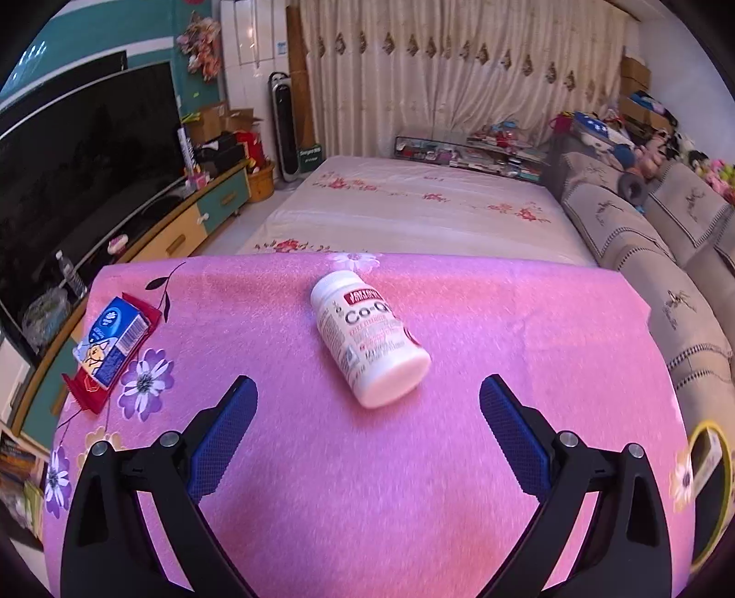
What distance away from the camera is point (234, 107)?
61.90 inches

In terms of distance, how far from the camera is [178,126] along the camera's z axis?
116.0cm

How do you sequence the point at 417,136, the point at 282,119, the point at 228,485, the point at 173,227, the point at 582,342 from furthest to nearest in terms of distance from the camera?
the point at 417,136 → the point at 282,119 → the point at 173,227 → the point at 582,342 → the point at 228,485

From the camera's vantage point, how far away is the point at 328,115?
206.3 cm

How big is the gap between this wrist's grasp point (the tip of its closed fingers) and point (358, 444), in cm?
4.7

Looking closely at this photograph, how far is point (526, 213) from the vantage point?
138.3 cm

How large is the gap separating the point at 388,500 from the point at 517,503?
0.075 meters

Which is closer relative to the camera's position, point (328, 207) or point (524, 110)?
point (328, 207)

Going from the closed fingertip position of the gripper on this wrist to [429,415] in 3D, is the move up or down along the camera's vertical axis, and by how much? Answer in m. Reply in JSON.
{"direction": "down", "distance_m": 0.032}

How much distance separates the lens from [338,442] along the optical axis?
14.7 cm

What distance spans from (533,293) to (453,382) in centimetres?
10.5

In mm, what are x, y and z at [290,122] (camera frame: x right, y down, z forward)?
(-553, -1326, 1711)

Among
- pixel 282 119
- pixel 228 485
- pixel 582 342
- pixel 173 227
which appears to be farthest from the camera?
pixel 282 119

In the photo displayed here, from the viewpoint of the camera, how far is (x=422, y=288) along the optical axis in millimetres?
209

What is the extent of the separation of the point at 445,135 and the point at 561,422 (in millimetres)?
2537

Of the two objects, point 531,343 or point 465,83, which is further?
point 465,83

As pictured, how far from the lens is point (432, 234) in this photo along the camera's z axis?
1201 millimetres

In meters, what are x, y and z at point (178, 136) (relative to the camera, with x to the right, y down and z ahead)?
(-1.119, -0.998, 1.193)

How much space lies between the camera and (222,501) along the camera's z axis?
117mm

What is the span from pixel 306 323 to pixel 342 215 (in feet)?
3.973

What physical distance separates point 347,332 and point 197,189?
1.610 metres

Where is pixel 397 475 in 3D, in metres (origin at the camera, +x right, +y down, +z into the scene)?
(0.017, 0.093, 0.132)

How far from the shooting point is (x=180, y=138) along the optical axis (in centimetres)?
118.1

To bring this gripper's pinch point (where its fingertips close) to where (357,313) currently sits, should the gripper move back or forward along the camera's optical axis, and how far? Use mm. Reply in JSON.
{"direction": "forward", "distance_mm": 26}

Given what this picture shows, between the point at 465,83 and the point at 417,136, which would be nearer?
the point at 465,83

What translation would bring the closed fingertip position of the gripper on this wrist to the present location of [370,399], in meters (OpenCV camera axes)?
(0.003, 0.017, 0.016)

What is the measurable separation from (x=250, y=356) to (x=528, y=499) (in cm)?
20.4
